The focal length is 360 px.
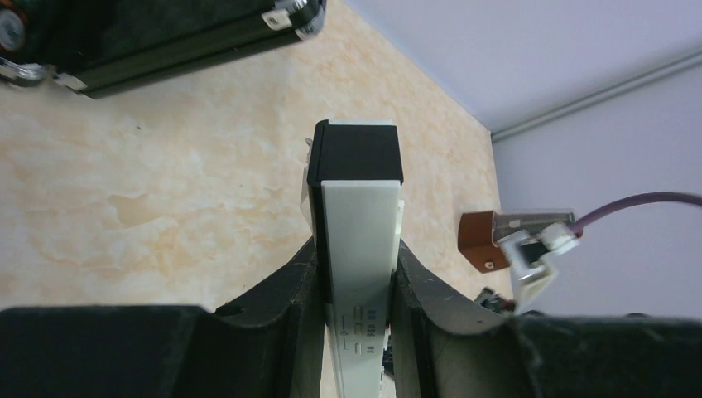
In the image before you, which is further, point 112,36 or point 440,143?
point 440,143

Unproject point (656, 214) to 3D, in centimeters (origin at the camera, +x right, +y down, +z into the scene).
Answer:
(61.4, 3.1, 72.3)

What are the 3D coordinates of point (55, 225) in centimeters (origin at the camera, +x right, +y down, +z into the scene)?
(-22.6, 2.0, 26.5)

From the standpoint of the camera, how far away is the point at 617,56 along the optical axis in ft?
2.51

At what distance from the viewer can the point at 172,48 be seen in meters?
0.22

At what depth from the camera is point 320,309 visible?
10.2cm

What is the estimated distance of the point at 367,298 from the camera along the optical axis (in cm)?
11.2

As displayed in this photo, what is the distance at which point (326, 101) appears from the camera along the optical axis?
525 mm

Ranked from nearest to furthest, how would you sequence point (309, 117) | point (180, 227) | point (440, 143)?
1. point (180, 227)
2. point (309, 117)
3. point (440, 143)

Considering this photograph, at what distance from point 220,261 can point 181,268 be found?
3.7 cm

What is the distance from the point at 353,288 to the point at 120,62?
22.8 cm

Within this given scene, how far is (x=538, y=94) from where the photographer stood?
88.3 cm

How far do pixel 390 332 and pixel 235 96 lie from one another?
1.205ft

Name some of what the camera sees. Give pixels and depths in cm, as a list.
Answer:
- remote [358, 227]: 9.3 cm

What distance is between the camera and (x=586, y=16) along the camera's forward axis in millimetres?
677

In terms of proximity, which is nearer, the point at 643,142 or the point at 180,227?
the point at 180,227

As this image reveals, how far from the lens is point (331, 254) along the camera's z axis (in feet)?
0.33
